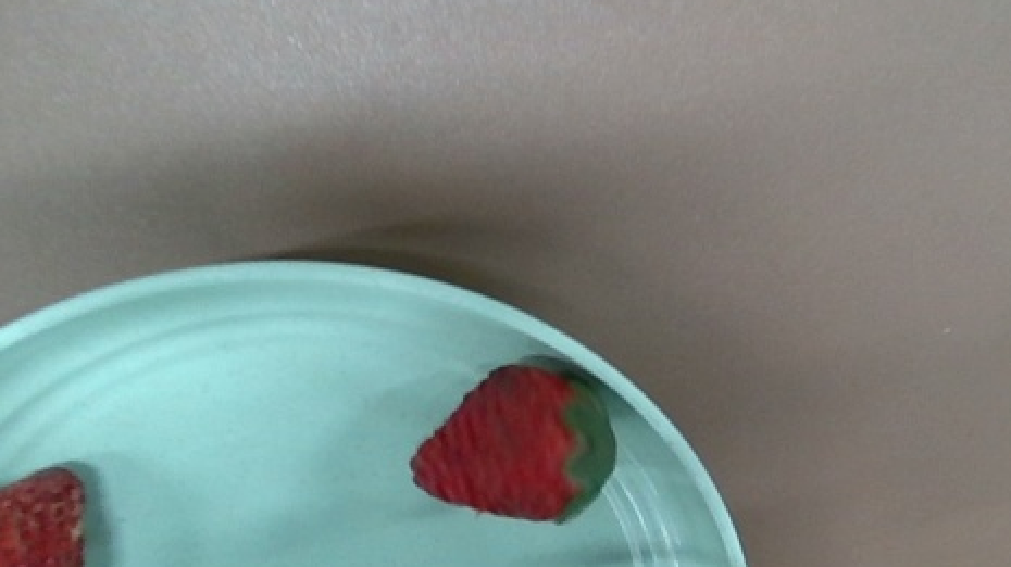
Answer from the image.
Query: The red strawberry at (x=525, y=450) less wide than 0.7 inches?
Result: No
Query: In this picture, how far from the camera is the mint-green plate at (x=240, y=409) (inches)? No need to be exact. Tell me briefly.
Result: About 7 inches from the camera.
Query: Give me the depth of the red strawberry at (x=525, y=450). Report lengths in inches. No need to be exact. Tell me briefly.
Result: Looks like 6 inches.
